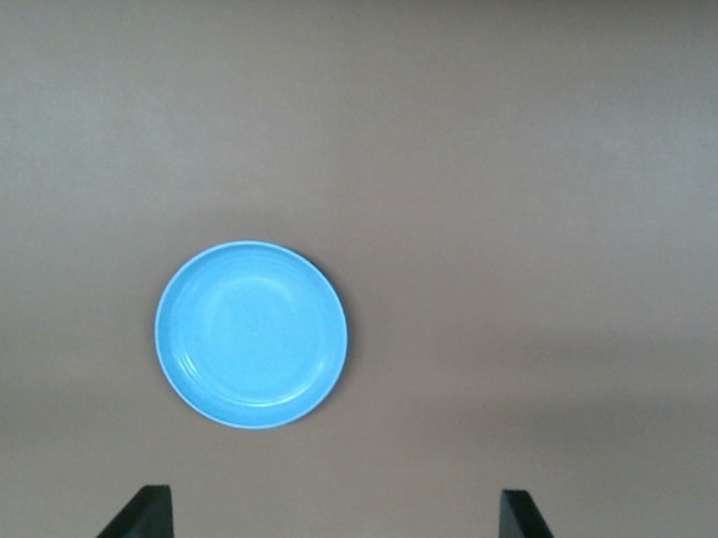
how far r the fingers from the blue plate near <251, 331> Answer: 44.6cm
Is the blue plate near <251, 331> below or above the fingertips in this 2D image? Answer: above
